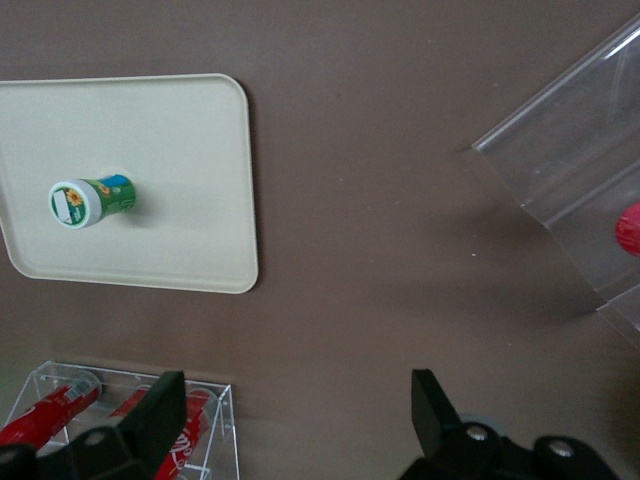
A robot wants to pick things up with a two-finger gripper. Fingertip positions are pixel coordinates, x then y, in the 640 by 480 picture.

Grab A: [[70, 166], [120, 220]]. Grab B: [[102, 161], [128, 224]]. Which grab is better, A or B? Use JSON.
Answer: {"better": "A", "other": "slips"}

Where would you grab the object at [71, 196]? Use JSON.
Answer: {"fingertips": [[77, 169], [101, 230]]}

